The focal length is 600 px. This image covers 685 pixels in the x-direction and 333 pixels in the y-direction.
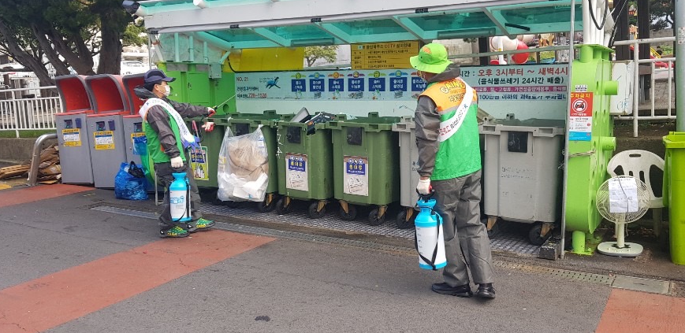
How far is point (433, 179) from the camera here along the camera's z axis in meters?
4.20

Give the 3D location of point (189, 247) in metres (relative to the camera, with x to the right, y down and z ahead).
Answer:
(-1.49, 0.79, 5.85)

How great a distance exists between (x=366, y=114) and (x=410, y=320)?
4.13m

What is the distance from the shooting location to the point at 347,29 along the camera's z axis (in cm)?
740

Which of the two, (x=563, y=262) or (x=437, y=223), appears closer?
(x=437, y=223)

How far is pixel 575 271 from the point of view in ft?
15.7

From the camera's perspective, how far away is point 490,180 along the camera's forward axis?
5611 mm

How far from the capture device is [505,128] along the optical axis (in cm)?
541

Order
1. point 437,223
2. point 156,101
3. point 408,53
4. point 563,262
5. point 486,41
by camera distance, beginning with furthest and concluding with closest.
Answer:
point 486,41
point 408,53
point 156,101
point 563,262
point 437,223

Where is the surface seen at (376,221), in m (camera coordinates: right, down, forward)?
(0.36, 0.59, 6.40)

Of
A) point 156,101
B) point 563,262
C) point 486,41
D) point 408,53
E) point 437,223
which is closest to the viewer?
point 437,223

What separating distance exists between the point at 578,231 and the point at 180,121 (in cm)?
404

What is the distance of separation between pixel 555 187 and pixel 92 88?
683cm

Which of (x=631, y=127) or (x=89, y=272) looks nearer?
(x=89, y=272)

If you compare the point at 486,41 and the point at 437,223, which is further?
the point at 486,41

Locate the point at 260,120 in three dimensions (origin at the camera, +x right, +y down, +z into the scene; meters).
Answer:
(-0.95, -0.53, 6.95)

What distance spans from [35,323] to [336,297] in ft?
6.76

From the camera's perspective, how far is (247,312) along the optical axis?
417 cm

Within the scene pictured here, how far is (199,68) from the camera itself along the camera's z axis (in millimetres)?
8379

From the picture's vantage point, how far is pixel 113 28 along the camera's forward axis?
43.2 feet

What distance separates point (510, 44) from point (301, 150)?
14.3 ft

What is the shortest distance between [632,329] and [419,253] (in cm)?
144

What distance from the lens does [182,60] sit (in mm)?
8100
